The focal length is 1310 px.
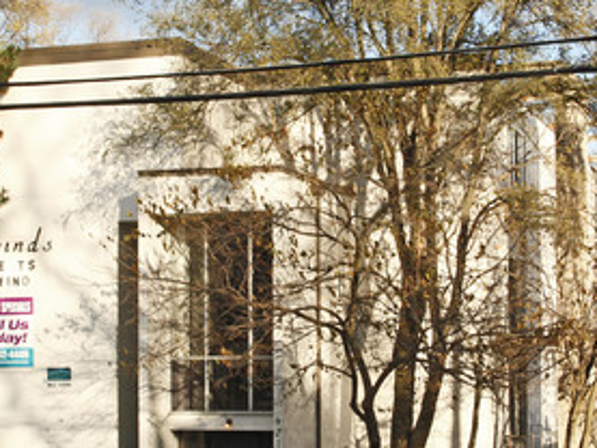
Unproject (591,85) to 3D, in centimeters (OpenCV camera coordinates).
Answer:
(446, -211, 2003)

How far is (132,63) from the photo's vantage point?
84.1 feet

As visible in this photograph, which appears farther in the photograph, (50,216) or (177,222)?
(50,216)

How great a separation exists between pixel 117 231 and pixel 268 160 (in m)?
4.90

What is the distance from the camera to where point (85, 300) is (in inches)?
1019

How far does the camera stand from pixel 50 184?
86.4 ft

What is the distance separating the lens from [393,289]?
20.3 m

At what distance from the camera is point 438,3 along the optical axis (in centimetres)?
1933

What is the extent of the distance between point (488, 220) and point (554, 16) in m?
3.45

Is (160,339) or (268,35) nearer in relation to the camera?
(268,35)

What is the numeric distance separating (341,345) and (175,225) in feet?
15.0

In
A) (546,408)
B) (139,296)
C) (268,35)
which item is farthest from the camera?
(546,408)

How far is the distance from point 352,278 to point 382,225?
1.07 meters

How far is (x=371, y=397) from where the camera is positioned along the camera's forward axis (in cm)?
2035

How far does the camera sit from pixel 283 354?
22752mm

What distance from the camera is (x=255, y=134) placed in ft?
68.0

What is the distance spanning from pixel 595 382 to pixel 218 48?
31.7 ft

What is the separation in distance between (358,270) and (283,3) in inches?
195

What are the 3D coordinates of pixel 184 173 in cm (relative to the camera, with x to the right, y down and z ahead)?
(-206, -91, 2353)

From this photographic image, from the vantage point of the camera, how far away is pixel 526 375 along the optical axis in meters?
23.0

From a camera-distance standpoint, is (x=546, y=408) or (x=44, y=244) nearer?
(x=44, y=244)

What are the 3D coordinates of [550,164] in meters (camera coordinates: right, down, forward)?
(4.13, -0.97, 21.56)

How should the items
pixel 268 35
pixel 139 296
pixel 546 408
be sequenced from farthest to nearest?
pixel 546 408 > pixel 139 296 > pixel 268 35
